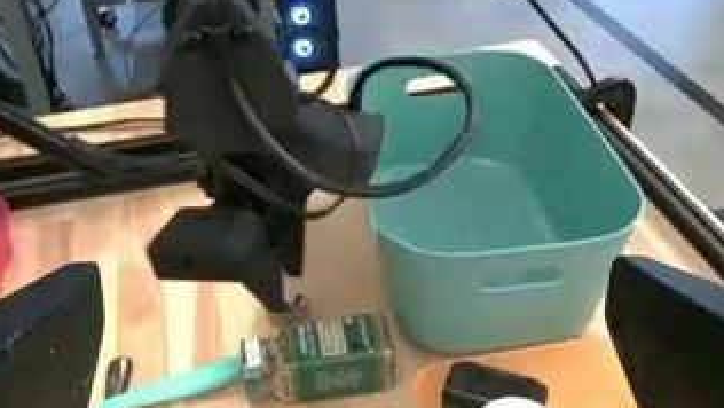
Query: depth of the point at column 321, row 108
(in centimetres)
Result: Around 43 cm.
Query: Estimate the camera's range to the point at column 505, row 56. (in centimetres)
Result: The camera is 70 cm from the point at column 505, row 56.
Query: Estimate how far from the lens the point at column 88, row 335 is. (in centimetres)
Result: 10 cm or so.
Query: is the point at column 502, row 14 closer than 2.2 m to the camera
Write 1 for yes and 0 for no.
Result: 0
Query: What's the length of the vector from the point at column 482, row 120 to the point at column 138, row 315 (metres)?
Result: Looks like 0.37 m.
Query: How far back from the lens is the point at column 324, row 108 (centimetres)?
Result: Maybe 43 cm.
